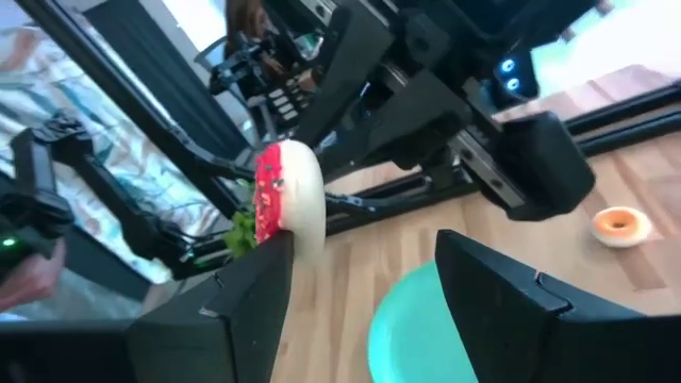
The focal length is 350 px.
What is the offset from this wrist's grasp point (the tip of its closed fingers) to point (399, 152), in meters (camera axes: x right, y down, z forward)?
(0.018, -0.036, 0.057)

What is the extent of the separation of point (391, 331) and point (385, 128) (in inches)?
13.14

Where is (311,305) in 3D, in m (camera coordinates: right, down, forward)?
(-0.042, 0.178, 0.531)

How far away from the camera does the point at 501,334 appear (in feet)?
0.241

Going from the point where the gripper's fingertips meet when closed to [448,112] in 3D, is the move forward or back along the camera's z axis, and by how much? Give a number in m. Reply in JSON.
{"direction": "forward", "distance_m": 0.038}

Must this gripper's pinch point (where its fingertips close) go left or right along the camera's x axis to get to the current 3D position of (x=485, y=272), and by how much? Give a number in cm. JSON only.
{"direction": "right", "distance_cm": 2.3}

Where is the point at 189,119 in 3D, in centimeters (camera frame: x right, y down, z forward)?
(-137.8, -64.7, 320.1)

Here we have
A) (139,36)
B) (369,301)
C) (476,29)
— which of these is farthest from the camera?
(139,36)

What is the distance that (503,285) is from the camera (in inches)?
2.82

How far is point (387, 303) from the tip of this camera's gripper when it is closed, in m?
0.357

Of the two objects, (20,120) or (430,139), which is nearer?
(430,139)

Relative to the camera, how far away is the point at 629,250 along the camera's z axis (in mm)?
360

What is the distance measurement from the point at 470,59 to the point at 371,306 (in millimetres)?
392

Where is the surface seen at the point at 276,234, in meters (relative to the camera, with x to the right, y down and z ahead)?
(-0.018, 0.013, 0.101)

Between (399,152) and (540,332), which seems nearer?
(540,332)

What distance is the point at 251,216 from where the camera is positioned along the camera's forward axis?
540 millimetres

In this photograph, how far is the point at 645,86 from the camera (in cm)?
49.5

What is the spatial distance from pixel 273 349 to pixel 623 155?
534 millimetres

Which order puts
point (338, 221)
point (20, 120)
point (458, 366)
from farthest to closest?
point (20, 120) → point (338, 221) → point (458, 366)

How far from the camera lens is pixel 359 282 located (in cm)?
51.7

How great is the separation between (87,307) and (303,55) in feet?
6.232

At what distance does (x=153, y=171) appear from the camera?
8.825 feet

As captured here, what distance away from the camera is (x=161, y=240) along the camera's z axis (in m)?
0.733

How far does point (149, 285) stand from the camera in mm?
2410

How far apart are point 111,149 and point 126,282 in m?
0.935

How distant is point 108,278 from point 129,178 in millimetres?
729

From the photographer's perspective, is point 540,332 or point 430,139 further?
point 430,139
